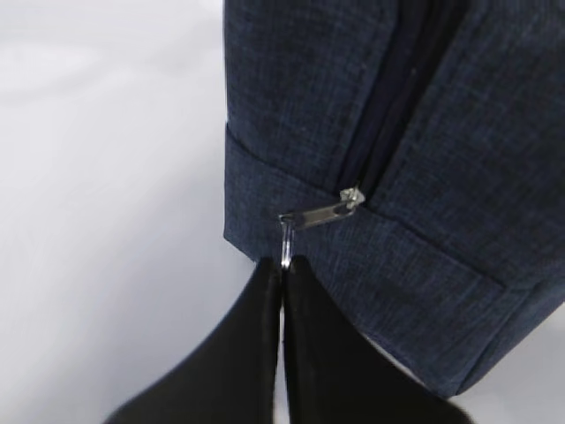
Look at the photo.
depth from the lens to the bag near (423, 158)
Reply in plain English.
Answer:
The image puts the bag near (423, 158) at a depth of 100 mm.
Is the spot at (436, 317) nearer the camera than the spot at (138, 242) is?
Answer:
Yep
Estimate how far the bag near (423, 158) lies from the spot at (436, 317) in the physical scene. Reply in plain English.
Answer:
A straight line from the spot at (436, 317) to the bag near (423, 158) would be 62 mm long.
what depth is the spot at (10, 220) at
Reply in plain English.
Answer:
The estimated depth of the spot at (10, 220) from the camera is 250 mm.
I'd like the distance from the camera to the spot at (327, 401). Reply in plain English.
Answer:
The spot at (327, 401) has a depth from the camera of 60 mm.
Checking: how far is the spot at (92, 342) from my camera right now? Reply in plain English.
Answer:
The distance between the camera and the spot at (92, 342) comes out to 204 mm.
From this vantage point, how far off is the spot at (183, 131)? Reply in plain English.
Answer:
By my estimate, the spot at (183, 131) is 286 mm from the camera.
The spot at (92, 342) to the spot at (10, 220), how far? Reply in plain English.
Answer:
A straight line from the spot at (92, 342) to the spot at (10, 220) would be 99 mm long.
